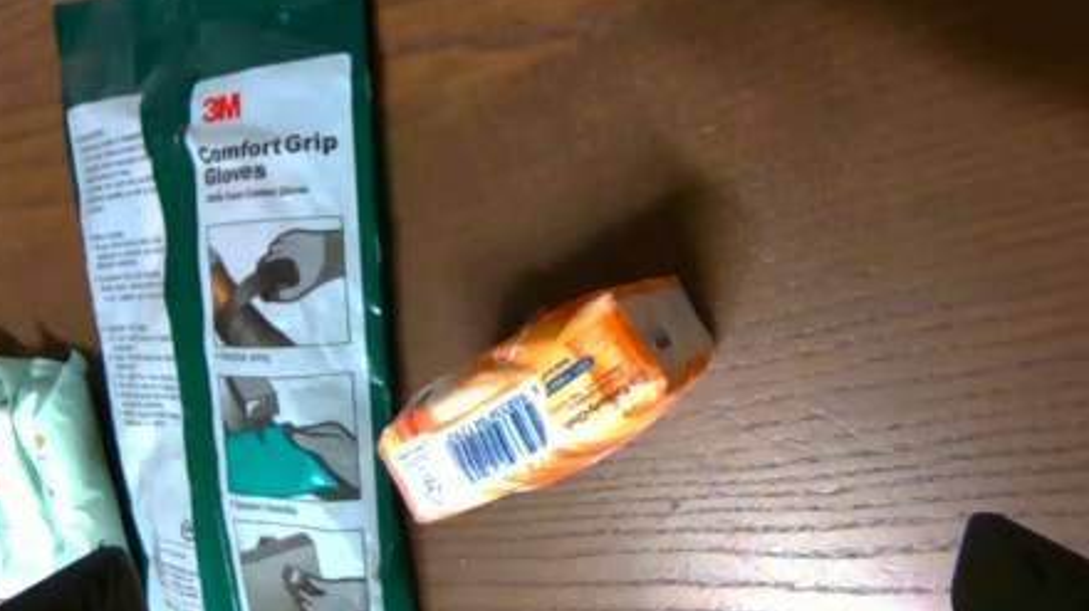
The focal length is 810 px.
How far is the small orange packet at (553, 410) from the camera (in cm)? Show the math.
True span: about 3.2 cm
Edges: (513, 341), (586, 467)
Span in pixels = sqrt((586 - 513)^2 + (467 - 341)^2) = 146 px
Depth = focal length * true span / span in pixels = 810 * 3.2 / 146 = 17.8 cm
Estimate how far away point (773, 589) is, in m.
0.212
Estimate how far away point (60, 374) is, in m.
0.295
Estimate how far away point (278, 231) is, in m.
0.242
